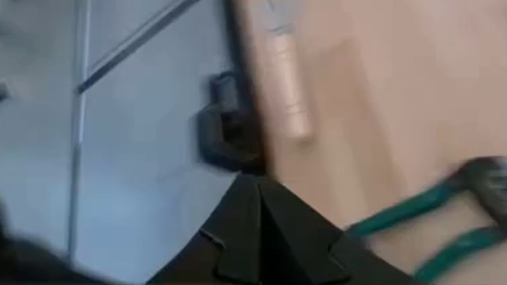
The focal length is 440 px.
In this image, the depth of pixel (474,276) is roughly 254 millimetres.
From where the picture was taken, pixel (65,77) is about 2613 millimetres away.
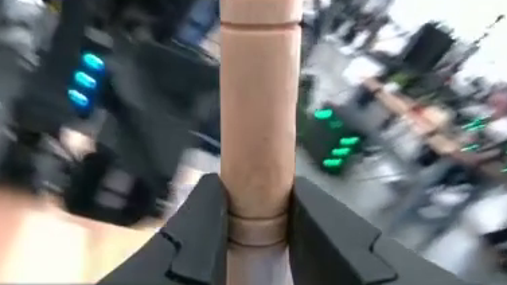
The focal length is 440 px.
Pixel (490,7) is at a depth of 3989 millimetres.
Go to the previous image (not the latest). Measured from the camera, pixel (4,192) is 2688 millimetres away.
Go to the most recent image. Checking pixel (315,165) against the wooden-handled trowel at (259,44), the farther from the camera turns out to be pixel (315,165).
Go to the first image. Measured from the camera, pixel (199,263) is 64 millimetres away.
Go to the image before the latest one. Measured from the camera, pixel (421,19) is 317 millimetres away.
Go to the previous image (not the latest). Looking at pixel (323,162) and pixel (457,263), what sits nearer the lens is pixel (457,263).
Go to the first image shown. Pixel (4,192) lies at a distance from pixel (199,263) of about 3083 millimetres.
